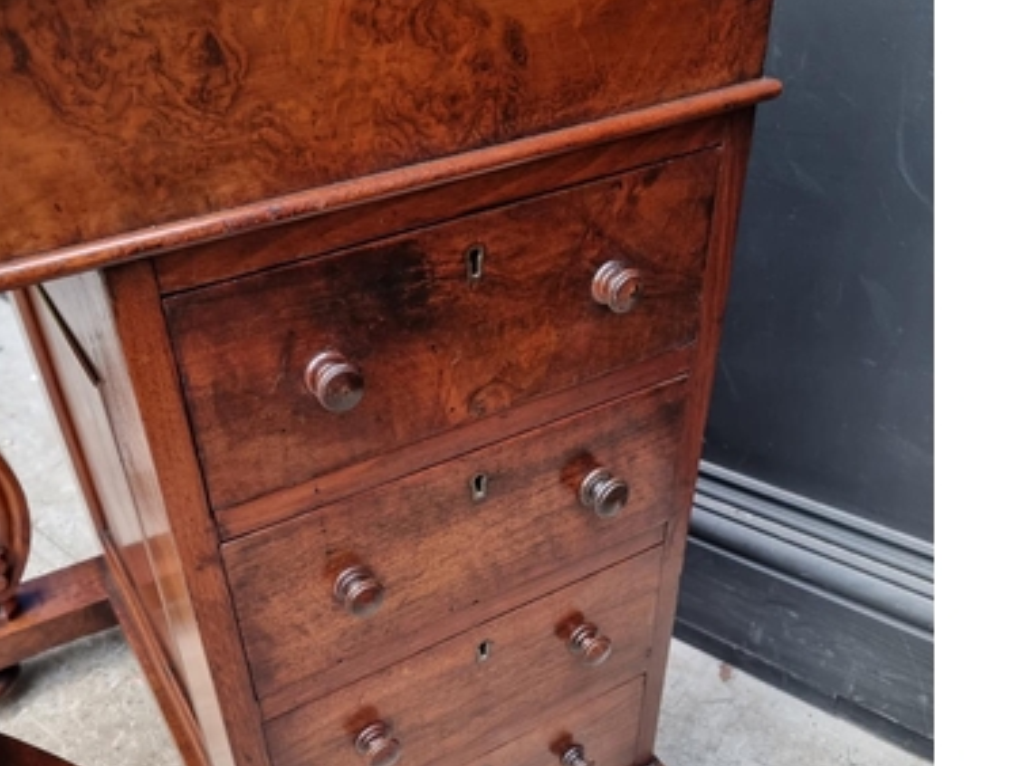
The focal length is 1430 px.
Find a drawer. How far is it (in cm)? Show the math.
Location: (438, 324)
Edges: (194, 411), (704, 232)
Size in the image = √((704 − 194)² + (411 − 232)²) = 541 px
Real size ≈ 26.7 cm
Distance = focal length × real size ÷ size in the image = 1430 × 26.7 ÷ 541 = 70.6 cm
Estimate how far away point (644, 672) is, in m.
0.973
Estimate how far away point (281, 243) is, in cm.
64.6
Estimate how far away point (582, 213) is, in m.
0.711
